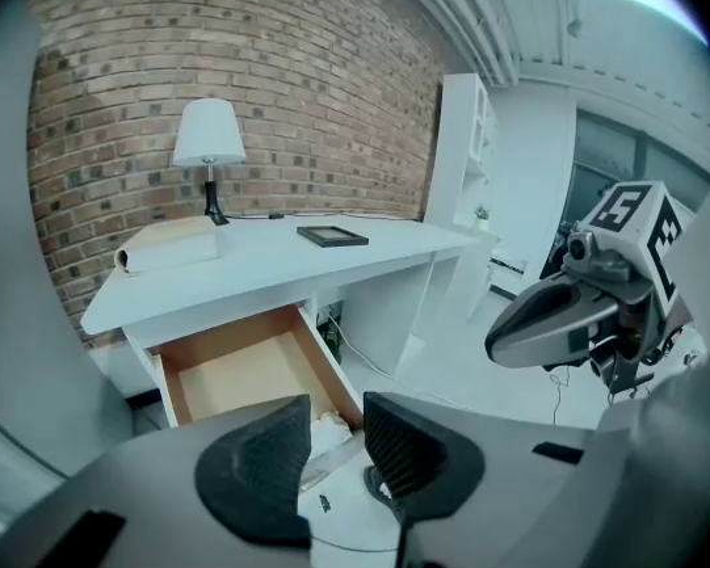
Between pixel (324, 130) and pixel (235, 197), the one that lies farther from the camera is pixel (324, 130).
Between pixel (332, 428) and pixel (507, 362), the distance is 31.6 centimeters.
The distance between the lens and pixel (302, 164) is 79.3 centimeters.
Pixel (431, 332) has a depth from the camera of 115.7 centimeters.
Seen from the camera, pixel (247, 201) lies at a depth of 69.0 centimeters.
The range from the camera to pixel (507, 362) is 12.9 centimeters.
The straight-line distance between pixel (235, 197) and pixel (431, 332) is 121.9 centimeters.
